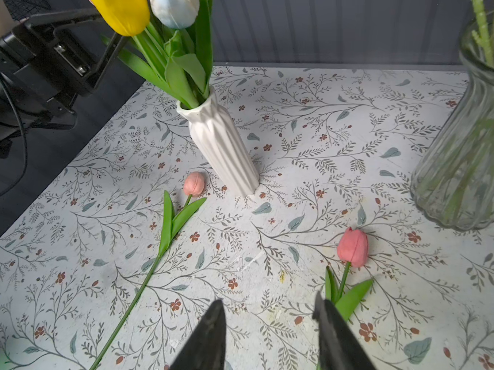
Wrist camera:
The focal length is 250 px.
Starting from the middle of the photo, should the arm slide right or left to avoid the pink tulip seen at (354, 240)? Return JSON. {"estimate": "left"}
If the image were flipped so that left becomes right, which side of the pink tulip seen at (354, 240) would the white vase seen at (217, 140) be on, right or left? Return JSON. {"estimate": "right"}
